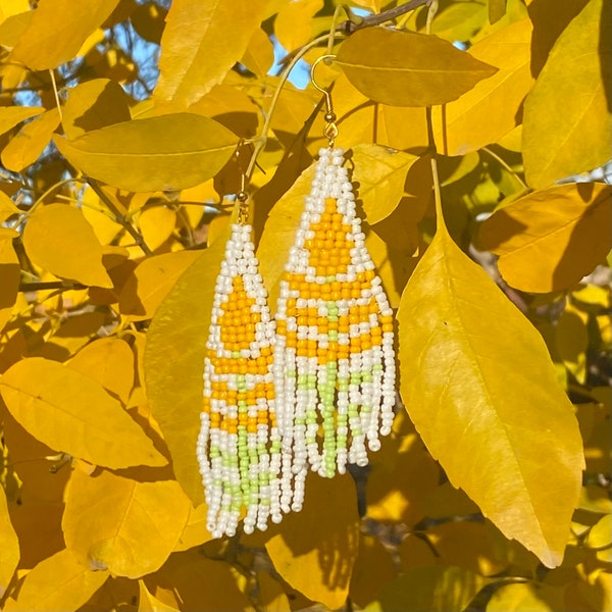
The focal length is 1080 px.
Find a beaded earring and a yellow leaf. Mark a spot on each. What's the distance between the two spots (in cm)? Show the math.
Beaded earring: pixel (333, 332), depth ≈ 25.5 cm
Yellow leaf: pixel (490, 398), depth ≈ 23.9 cm
Difference in the image plane ≈ 3.7 cm
Depth difference = 25.5 − 23.9 = 1.6 cm
Distance = √(difference in the image plane² + depth difference²) = √(3.7² + 1.6²) = 4.0 cm
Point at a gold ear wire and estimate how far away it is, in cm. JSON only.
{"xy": [328, 106], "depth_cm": 26.5}
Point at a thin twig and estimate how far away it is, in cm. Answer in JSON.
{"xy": [119, 216], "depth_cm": 35.4}
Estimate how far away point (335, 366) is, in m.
0.255
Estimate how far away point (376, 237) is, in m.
0.272
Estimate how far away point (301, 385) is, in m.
0.256
